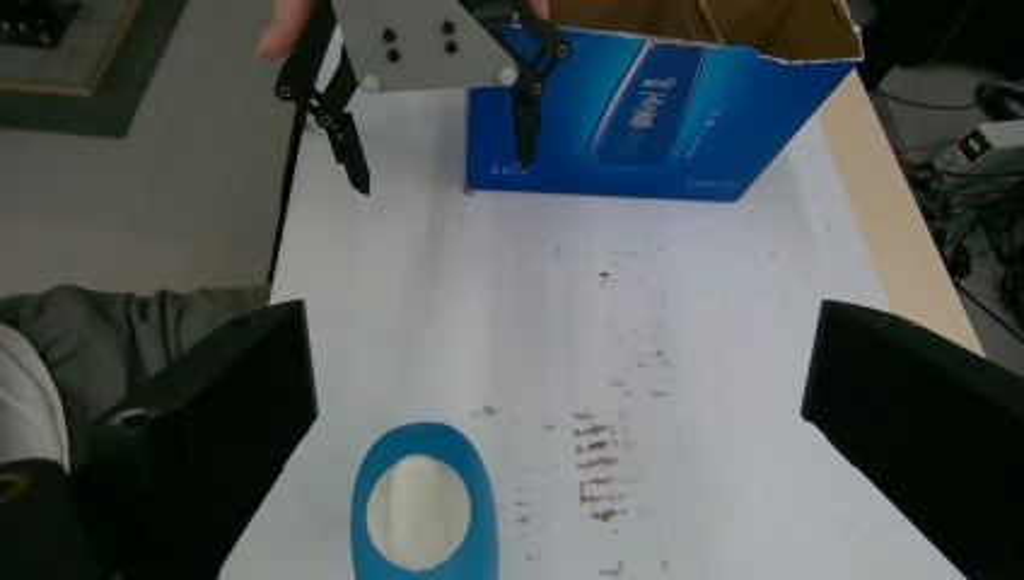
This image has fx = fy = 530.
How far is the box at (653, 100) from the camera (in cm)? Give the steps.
Real size ≈ 24.3 cm
Edges: (469, 100), (822, 100)
Size in pixels = 822 - 469 = 353 px
Depth = focal length × real size / size in pixels = 530 × 24.3 / 353 = 36.5 cm
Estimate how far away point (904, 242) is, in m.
0.479
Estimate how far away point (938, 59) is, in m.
1.509
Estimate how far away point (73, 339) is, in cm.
44.0
